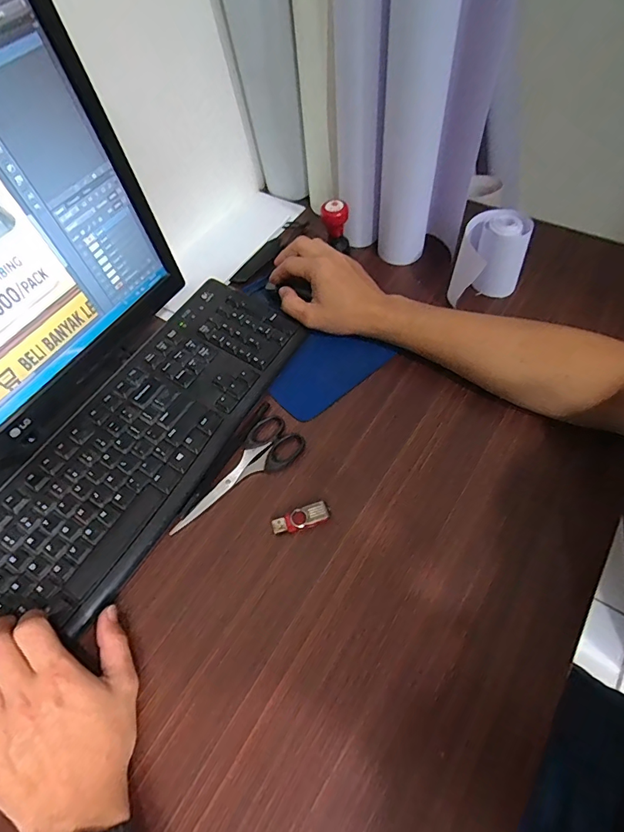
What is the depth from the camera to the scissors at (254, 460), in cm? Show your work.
Opposite edges: (169, 535), (284, 421)
Physical span parallel to the image plane: about 16.1 cm
Span in the image = sqrt((284 - 169)^2 + (535 - 421)^2) = 162 px
Focal length: about 440 px
Depth = focal length * physical span / span in the image = 440 * 16.1 / 162 = 43.7 cm
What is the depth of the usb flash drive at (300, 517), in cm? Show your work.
Opposite edges: (271, 529), (329, 509)
Physical span parallel to the image plane: about 5.6 cm
Span in the image = sqrt((329 - 271)^2 + (529 - 509)^2) = 61 px
Depth = focal length * physical span / span in the image = 440 * 5.6 / 61 = 40.4 cm
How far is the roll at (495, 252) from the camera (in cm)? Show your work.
Opposite edges: (483, 211), (455, 306)
Physical span parallel to the image plane: about 11.5 cm
Span in the image = sqrt((483 - 455)^2 + (306 - 211)^2) = 99 px
Depth = focal length * physical span / span in the image = 440 * 11.5 / 99 = 51.1 cm
